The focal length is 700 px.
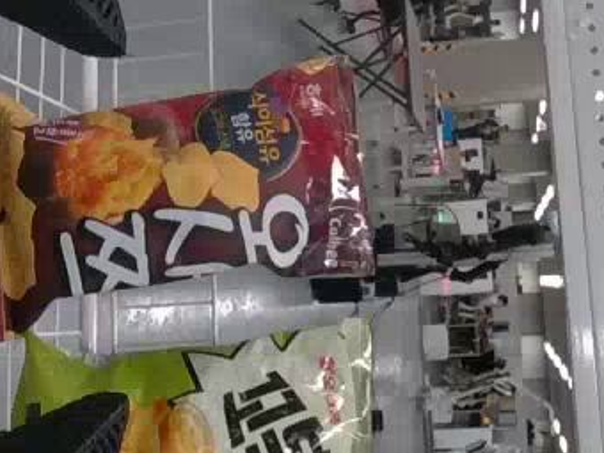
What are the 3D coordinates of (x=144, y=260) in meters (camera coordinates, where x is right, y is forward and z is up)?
(-0.092, 0.438, -0.020)

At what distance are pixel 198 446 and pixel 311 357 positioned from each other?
0.087m

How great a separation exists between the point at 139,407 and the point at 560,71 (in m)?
0.348

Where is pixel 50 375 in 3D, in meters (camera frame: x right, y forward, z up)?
(-0.151, 0.451, -0.091)

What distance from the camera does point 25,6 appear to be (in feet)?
0.449

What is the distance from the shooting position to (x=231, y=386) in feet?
1.471

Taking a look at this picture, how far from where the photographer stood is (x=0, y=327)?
1.471 ft

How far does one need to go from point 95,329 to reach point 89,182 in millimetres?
126

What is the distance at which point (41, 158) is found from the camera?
434 millimetres

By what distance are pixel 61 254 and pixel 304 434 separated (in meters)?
0.181

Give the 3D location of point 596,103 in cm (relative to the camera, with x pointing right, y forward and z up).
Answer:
(19.6, 44.6, 8.3)

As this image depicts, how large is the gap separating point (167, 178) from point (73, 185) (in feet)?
0.174

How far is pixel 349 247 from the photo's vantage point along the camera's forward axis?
1.581 ft

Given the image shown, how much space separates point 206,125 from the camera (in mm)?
453

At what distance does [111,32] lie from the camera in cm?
15.1

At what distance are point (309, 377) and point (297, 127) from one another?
16.3cm

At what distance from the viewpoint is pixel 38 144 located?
436 mm

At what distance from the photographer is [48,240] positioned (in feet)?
1.420
